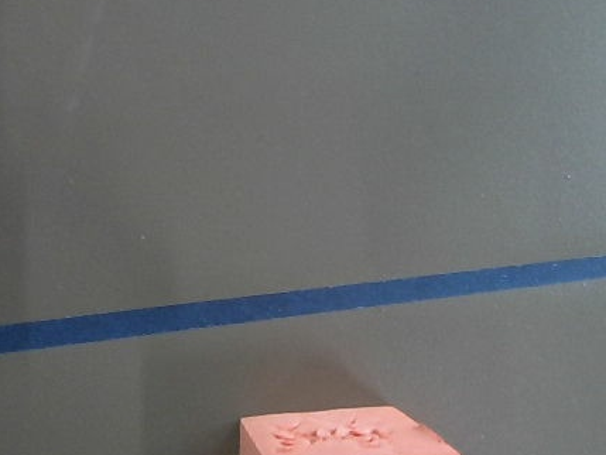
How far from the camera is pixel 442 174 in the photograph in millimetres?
267

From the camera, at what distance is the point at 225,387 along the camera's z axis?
0.798 ft

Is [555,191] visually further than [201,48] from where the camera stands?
Yes

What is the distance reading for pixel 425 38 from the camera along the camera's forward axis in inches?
10.47

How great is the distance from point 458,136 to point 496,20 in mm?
53

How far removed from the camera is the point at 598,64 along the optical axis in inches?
11.30

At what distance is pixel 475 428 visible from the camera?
269mm

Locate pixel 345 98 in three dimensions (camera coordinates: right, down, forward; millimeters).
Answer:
(17, -51, 257)

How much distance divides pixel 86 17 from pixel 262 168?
82mm

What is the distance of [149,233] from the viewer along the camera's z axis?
0.777ft

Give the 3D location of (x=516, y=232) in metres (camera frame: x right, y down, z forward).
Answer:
(0.090, 0.002, 0.275)

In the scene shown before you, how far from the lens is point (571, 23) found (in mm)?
284

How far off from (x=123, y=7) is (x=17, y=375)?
133 millimetres

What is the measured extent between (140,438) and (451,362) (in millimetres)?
124

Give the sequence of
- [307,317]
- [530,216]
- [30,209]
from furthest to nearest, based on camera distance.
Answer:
[530,216] > [307,317] > [30,209]

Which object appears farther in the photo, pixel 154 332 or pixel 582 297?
pixel 582 297

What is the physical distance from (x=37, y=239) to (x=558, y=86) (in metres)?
0.219

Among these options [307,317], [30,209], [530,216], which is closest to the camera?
[30,209]

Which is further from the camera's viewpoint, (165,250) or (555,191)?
(555,191)

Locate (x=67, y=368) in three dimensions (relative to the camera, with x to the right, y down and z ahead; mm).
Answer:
(-82, 49, 229)

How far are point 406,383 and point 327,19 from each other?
14.7cm

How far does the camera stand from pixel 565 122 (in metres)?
0.282

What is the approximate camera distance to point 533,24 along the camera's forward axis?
0.279m
